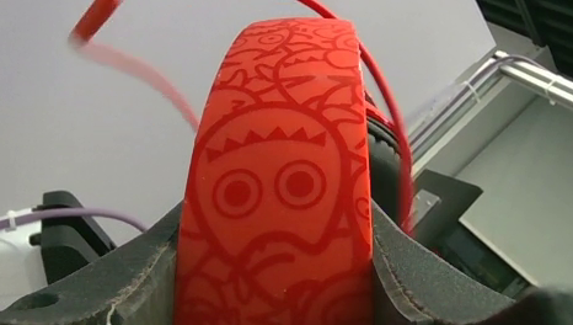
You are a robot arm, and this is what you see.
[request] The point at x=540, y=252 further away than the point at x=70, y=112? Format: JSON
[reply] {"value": true}
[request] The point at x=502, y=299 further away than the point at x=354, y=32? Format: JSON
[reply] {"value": false}
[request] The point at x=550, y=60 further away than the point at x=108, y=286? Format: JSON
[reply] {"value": true}
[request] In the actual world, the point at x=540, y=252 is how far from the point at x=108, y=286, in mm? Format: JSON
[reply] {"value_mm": 3068}
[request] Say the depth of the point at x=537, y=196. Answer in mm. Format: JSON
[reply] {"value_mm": 2924}
